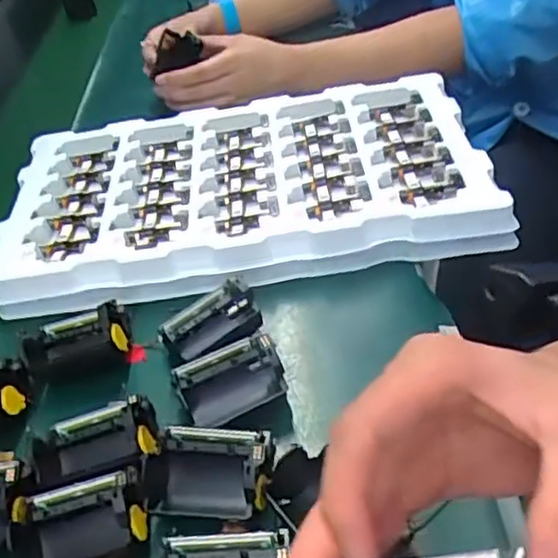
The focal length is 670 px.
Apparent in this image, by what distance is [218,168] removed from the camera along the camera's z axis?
64.1 centimetres

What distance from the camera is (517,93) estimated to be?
859 mm

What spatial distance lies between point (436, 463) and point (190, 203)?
14.86 inches

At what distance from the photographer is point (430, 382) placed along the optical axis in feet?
0.778

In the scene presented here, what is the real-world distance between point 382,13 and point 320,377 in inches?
25.59

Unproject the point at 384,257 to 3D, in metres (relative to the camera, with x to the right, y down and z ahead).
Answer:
(0.083, -0.017, 0.535)

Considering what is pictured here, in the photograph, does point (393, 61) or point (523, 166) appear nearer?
point (393, 61)

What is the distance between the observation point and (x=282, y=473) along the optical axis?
1.289 ft

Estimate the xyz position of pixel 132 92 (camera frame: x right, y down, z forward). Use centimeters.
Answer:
(-18.3, -23.3, 84.1)

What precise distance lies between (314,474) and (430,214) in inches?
9.09

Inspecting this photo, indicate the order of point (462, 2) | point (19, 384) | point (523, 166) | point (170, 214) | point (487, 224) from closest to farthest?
point (19, 384) → point (487, 224) → point (170, 214) → point (462, 2) → point (523, 166)

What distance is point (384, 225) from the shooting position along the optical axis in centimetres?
52.3

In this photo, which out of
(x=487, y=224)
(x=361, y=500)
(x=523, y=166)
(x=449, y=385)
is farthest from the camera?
(x=523, y=166)

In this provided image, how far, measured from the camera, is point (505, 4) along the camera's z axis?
0.663 meters

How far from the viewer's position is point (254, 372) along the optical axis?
0.461 metres

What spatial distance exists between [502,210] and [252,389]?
0.776 feet

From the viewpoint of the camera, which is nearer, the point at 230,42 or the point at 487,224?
the point at 487,224

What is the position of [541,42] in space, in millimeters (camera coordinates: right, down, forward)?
(263, -237, 681)

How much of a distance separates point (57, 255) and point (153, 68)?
0.924 feet

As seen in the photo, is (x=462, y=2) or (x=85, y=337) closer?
(x=85, y=337)

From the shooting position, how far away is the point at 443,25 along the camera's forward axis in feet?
2.547

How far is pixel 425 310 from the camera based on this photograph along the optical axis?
1.666 feet

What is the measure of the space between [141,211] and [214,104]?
19.4 centimetres
